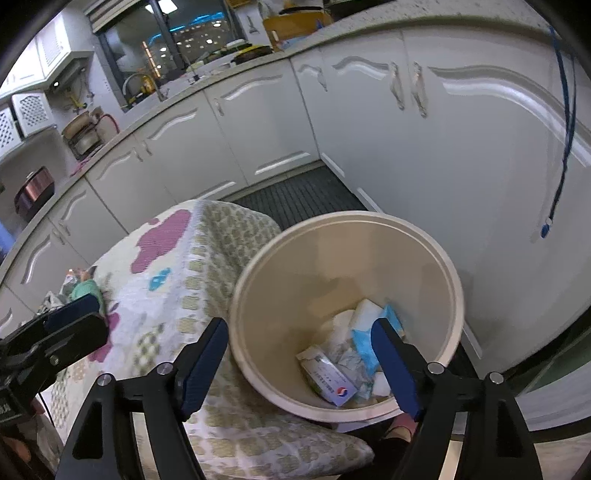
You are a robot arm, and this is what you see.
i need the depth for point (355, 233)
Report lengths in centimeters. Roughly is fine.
33cm.
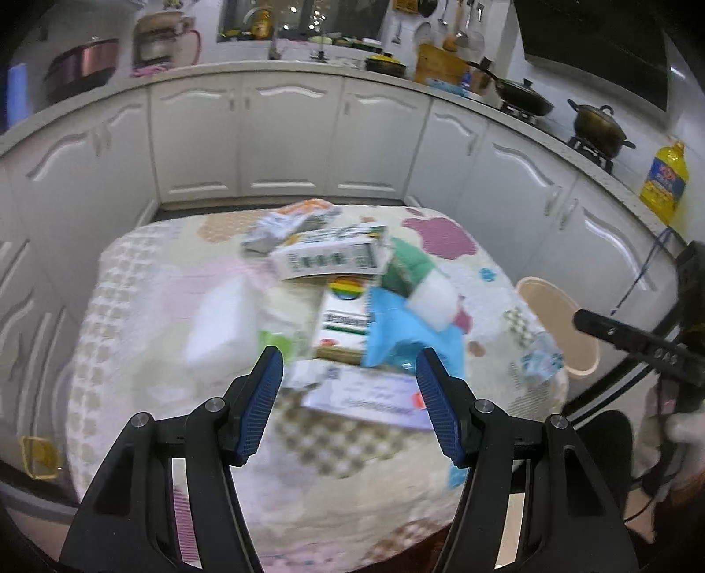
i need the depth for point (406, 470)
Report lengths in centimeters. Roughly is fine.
18cm.
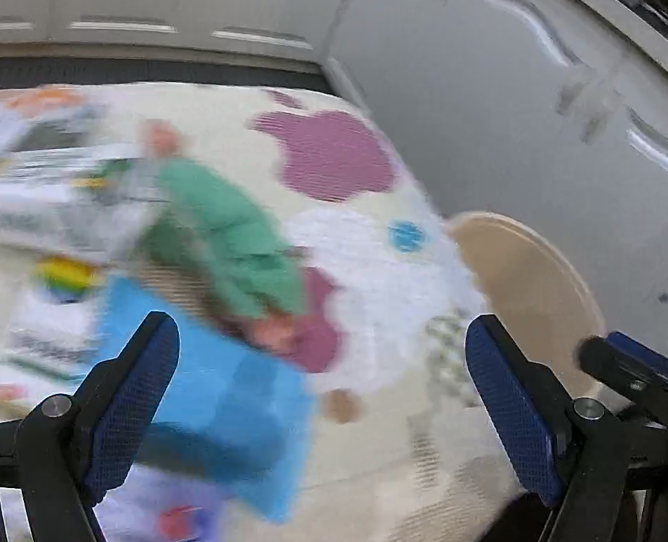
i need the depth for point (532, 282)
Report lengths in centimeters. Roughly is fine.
56cm.
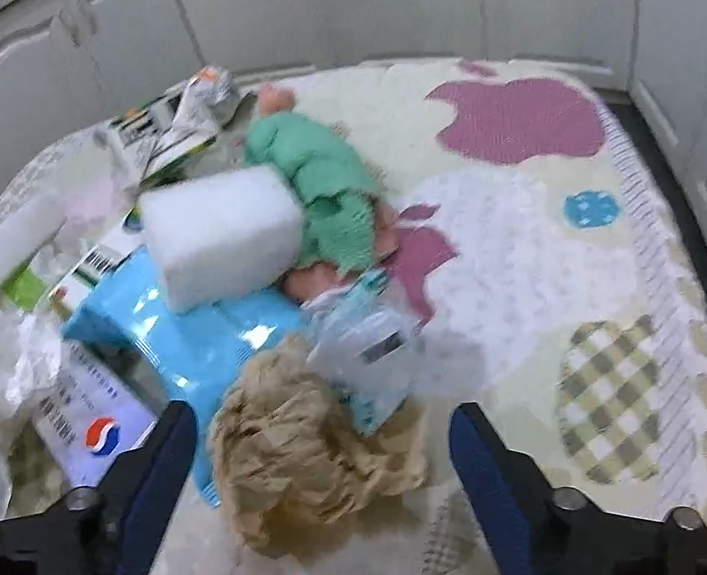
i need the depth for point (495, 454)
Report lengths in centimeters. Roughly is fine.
9cm.
